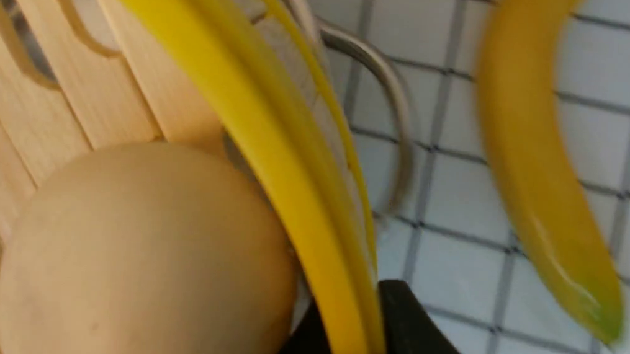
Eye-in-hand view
Measured from the camera, pixel column 563, row 247 is 0.251 m away.
Pixel column 490, row 240 is at a depth of 0.286 m.
Seen from the camera, pixel column 614, row 159 lies at a depth of 0.273 m.
From the viewpoint of this photo, pixel column 443, row 195 is 0.291 m away.
The estimated distance from pixel column 556, row 58 to pixel column 443, row 195 is 0.089 m.
